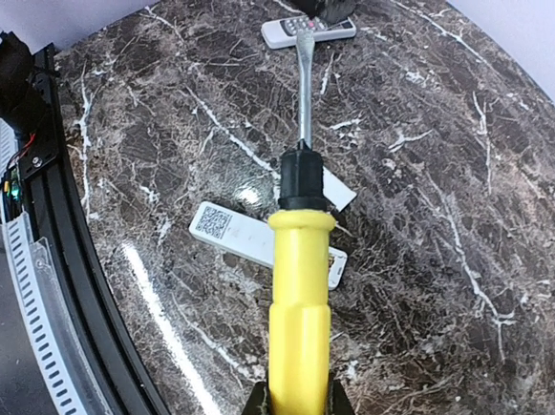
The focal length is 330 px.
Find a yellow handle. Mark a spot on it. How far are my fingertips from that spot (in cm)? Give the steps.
Where the fingertips would meet: at (297, 395), depth: about 9.4 cm
Yellow handle: at (300, 314), depth: about 8.1 cm
Forward = object depth - fingertip depth = 8.1 - 9.4 = -1.3 cm
Right of the fingertips: about 0.1 cm
Down from the fingertips: about -3.0 cm
Distance = sqrt(forward^2 + right^2 + down^2) = sqrt((-1.3)^2 + 0.1^2 + (-3.0)^2) = 3.3 cm
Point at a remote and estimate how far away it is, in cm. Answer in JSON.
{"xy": [279, 32], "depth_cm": 40.2}
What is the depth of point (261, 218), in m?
0.327
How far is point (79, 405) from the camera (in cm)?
25.1
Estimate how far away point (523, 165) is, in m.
0.365
